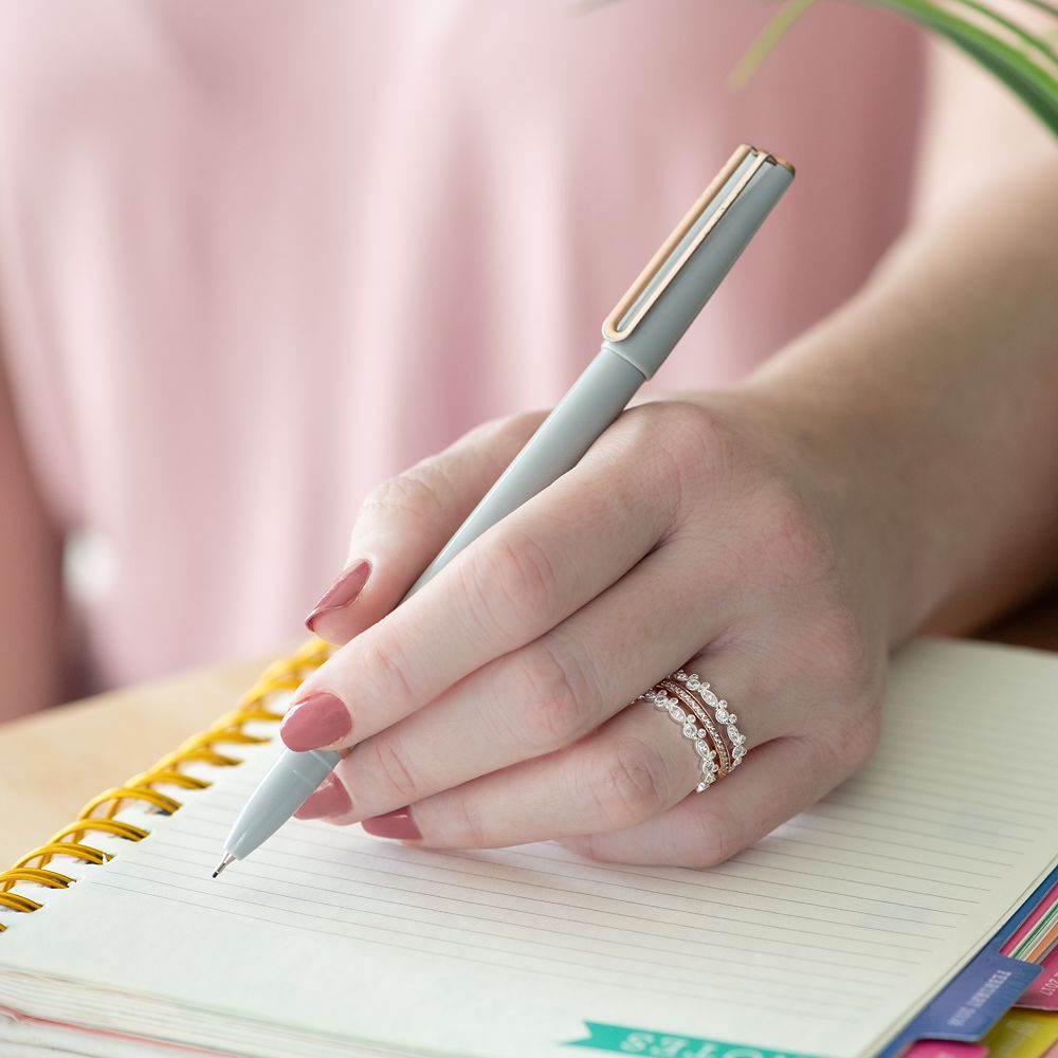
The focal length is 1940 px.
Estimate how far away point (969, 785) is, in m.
0.30
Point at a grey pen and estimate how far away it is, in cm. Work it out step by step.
Location: (578, 414)
Edges: (218, 874), (773, 154)
Apparent size = sqrt((773 - 218)^2 + (874 - 154)^2) = 909 px
Actual size: about 13.7 cm
Depth = focal length * actual size / apparent size = 1940 * 13.7 / 909 = 29.2 cm
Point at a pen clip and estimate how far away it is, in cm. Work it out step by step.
Location: (670, 248)
Edges: (606, 336), (759, 150)
Apparent size = sqrt((759 - 606)^2 + (336 - 150)^2) = 241 px
Actual size: about 3.6 cm
Depth = focal length * actual size / apparent size = 1940 * 3.6 / 241 = 29.0 cm
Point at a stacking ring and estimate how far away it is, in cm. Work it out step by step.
Location: (700, 723)
Edges: (668, 676), (733, 769)
Apparent size = sqrt((733 - 668)^2 + (769 - 676)^2) = 113 px
Actual size: about 1.7 cm
Depth = focal length * actual size / apparent size = 1940 * 1.7 / 113 = 29.2 cm
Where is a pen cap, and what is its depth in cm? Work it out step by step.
Location: (695, 259)
Edges: (623, 357), (773, 156)
Apparent size = sqrt((773 - 623)^2 + (357 - 156)^2) = 251 px
Actual size: about 3.8 cm
Depth = focal length * actual size / apparent size = 1940 * 3.8 / 251 = 29.4 cm
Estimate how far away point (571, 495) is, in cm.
28.2
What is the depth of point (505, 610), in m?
0.27
